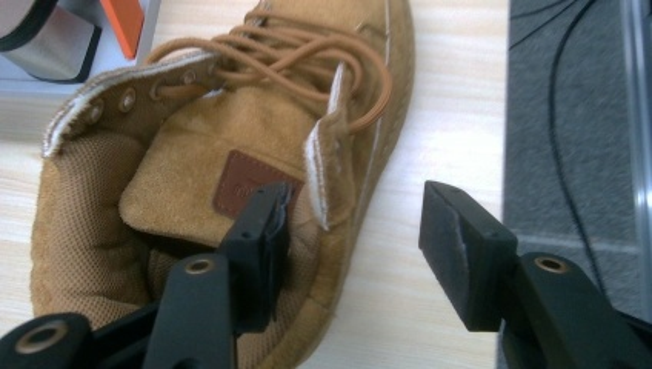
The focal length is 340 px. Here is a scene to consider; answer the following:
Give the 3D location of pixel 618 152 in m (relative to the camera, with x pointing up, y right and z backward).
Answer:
(0.086, 0.803, -0.907)

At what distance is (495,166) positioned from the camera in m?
0.219

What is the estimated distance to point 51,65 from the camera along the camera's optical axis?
0.802 ft

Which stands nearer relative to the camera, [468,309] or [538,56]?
[468,309]

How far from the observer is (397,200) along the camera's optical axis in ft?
0.735

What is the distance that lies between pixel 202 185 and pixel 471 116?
0.181m

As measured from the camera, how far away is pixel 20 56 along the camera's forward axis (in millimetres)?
232

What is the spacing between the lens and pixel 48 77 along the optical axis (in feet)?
0.846

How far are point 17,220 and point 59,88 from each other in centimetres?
11.0

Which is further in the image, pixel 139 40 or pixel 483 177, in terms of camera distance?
pixel 139 40

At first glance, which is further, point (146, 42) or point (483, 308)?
point (146, 42)

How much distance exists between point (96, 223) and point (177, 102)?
59 mm

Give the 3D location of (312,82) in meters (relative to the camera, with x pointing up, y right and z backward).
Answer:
(0.051, -0.006, -0.165)

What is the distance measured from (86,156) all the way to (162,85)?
3.9 centimetres

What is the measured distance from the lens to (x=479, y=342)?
207 mm

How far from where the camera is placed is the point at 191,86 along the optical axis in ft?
0.477

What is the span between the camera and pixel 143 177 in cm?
12.6
